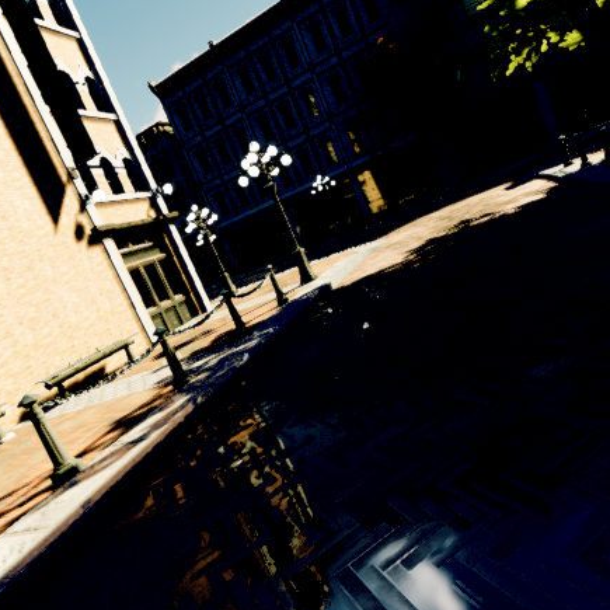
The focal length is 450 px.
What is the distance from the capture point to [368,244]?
16.0 m

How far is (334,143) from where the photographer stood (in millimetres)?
27453

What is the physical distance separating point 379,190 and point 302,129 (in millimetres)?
6061

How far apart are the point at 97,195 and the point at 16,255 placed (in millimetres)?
2679

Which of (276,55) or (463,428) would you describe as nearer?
(463,428)

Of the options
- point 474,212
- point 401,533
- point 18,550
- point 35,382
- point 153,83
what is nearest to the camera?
point 401,533

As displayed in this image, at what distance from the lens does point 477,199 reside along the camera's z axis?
16048mm

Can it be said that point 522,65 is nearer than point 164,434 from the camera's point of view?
No

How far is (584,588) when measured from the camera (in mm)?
1512

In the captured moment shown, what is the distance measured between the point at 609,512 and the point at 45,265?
11.0 metres

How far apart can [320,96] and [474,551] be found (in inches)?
1114

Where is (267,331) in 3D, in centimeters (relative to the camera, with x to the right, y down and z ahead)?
(-63, 43, 734)

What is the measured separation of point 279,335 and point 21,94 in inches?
374

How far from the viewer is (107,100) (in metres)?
13.8

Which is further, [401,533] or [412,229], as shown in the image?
[412,229]

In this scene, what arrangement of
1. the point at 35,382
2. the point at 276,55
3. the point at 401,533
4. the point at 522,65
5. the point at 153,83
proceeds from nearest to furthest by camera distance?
1. the point at 401,533
2. the point at 35,382
3. the point at 522,65
4. the point at 276,55
5. the point at 153,83

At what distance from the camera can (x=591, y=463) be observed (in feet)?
6.69

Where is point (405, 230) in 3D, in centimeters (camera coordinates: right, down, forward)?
(351, -260, 1577)

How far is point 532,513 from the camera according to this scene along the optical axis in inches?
74.5

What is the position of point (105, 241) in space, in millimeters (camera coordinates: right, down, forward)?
(-5277, -1676, 11797)

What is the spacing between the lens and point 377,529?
2.16 meters

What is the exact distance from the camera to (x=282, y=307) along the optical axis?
9.14m

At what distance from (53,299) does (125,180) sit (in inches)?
199
